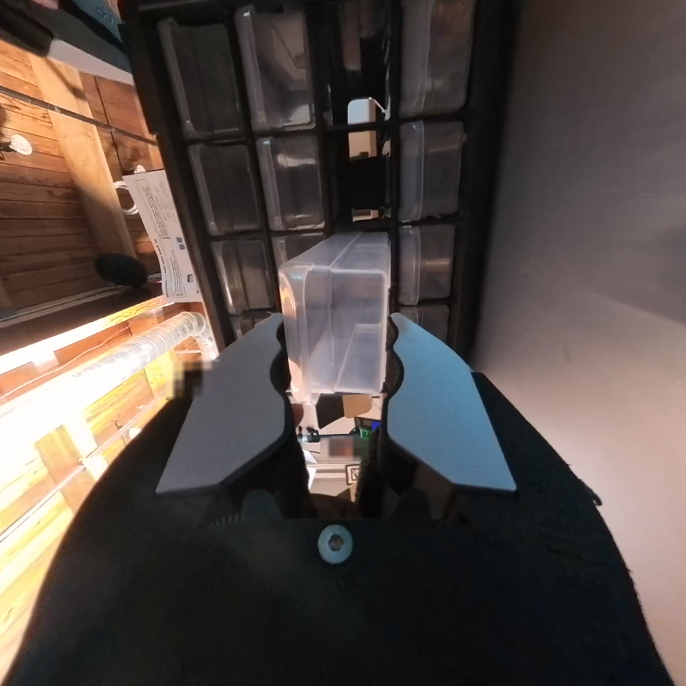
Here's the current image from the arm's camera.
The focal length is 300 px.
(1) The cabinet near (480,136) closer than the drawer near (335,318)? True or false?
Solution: false
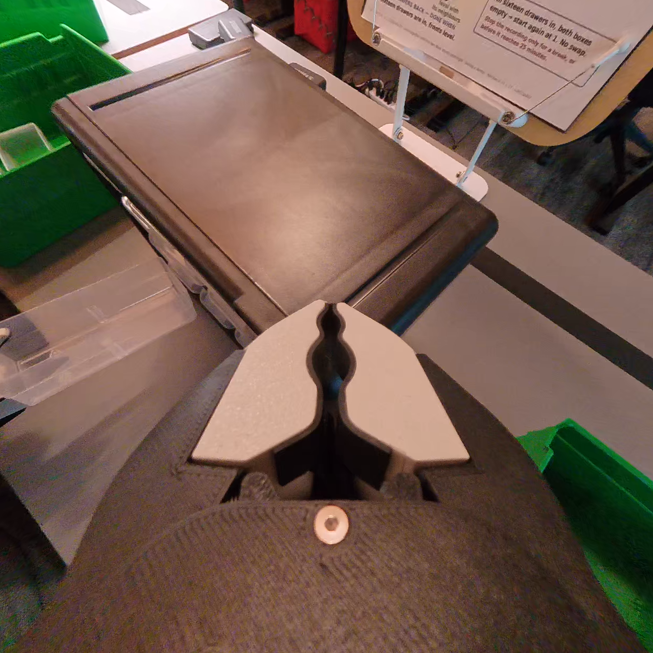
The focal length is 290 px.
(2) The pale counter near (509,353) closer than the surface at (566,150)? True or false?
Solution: true
